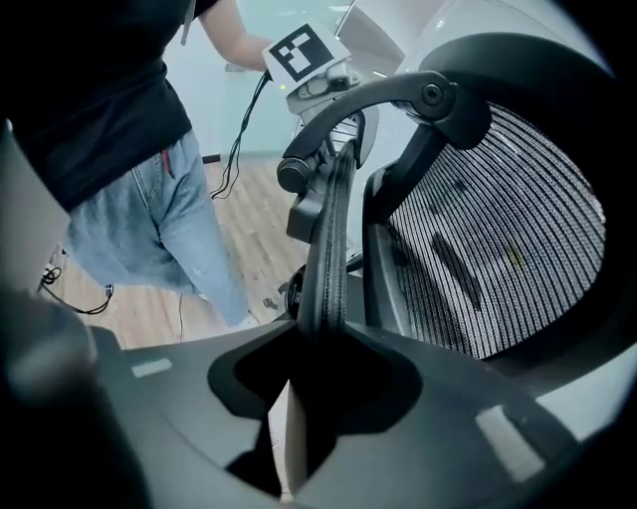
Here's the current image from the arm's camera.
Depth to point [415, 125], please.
71.2 centimeters
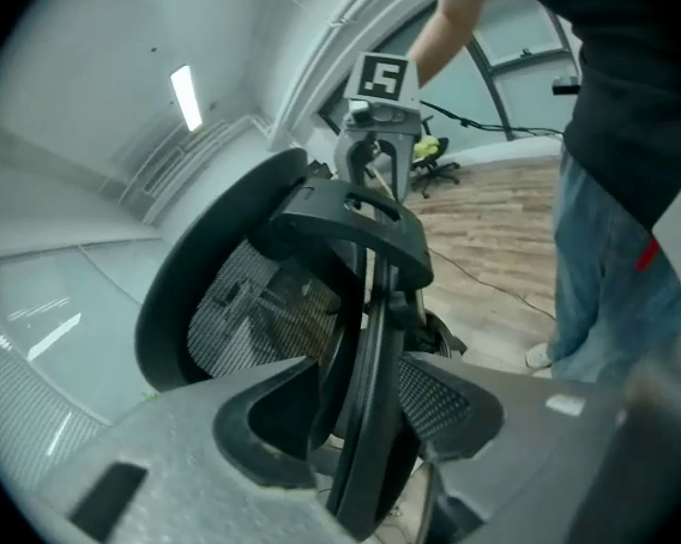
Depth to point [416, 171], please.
239.0 centimeters
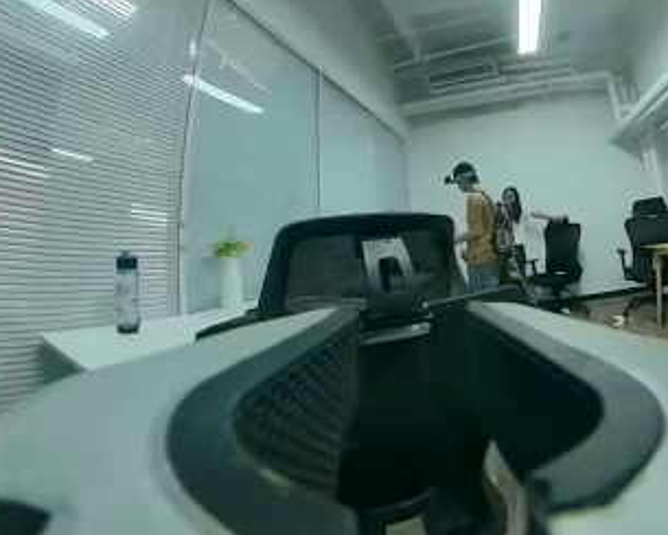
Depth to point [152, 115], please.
120.0 centimeters
